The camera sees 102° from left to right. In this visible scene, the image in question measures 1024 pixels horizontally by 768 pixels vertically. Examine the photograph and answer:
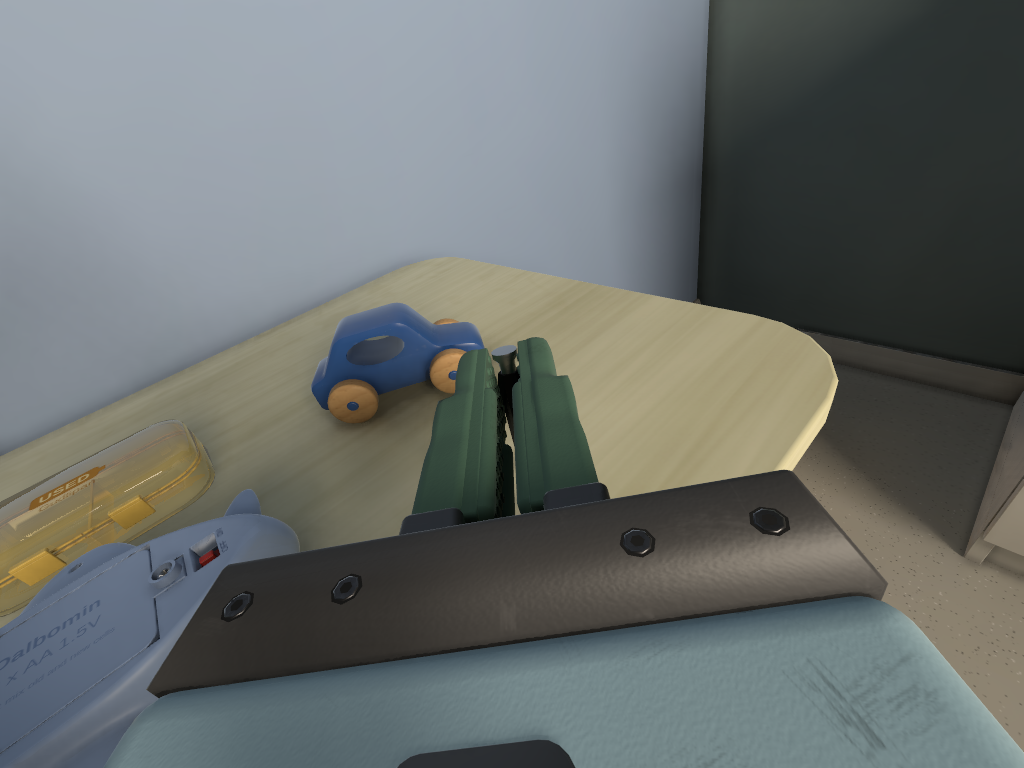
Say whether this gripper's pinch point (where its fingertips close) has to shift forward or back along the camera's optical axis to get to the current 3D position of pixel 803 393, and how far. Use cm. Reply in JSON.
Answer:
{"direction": "forward", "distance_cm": 7.6}

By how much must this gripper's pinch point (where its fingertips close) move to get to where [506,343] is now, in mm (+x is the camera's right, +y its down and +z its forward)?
(-4, -31, 191)

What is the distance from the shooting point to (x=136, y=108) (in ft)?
1.25

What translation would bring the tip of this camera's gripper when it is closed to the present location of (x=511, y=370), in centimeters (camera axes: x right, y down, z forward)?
(0.0, -0.2, -0.5)

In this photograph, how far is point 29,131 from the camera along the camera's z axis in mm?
345

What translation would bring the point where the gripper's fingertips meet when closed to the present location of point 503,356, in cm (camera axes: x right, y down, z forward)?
(-0.2, -0.7, -1.0)

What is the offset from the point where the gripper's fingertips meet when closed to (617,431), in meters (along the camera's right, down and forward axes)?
(0.060, 0.029, 0.084)

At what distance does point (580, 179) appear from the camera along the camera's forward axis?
0.77 metres

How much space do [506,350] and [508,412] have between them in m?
0.02

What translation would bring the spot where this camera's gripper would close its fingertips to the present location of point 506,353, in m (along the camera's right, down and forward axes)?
(-0.001, -0.008, -0.009)

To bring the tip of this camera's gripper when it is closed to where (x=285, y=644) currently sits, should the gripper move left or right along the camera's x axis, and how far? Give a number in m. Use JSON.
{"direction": "left", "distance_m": 0.030}

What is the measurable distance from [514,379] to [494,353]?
0.038ft

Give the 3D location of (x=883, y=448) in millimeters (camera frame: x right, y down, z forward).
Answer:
(722, 125, 813)

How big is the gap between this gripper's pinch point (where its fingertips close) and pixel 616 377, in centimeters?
14.2

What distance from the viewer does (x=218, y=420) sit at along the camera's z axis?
34.6 cm

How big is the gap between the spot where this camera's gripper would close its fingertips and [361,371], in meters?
0.17

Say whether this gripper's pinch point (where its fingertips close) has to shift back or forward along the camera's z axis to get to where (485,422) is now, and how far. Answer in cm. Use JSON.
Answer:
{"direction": "back", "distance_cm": 4.4}

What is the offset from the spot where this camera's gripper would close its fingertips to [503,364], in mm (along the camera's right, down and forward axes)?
(-3, -4, -7)

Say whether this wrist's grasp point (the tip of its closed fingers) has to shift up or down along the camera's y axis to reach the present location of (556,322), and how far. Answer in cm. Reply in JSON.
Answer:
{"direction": "up", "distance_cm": 5.0}
